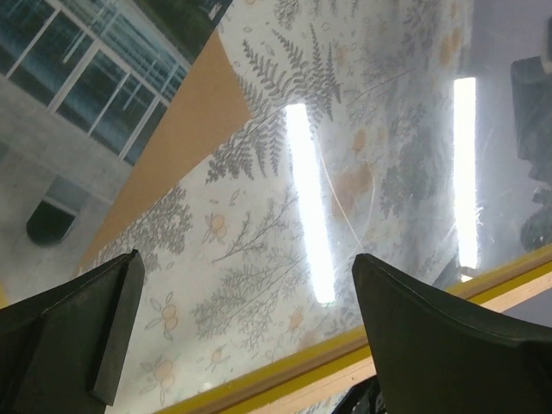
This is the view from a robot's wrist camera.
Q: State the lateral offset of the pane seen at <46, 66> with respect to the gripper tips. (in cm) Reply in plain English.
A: The left/right displacement of the pane seen at <46, 66> relative to the tool tip is 8.1 cm to the left.
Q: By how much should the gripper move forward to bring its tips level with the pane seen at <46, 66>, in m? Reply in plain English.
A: To be level with the pane seen at <46, 66>, the gripper must still advance 0.057 m.
